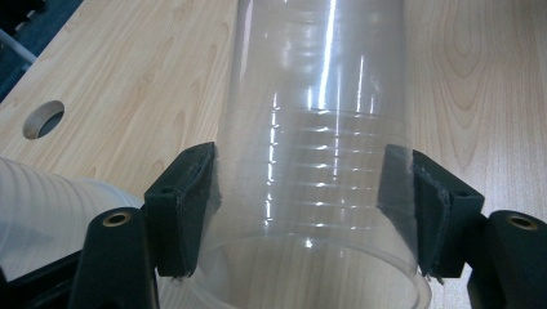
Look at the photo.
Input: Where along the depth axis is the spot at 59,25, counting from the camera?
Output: about 161.4cm
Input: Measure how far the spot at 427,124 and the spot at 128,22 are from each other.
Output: about 35.9cm
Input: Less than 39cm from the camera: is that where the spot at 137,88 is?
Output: yes
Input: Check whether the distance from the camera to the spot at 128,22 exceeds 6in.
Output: yes
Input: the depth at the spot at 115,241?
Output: about 6.4cm
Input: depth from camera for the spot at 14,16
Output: about 166.5cm
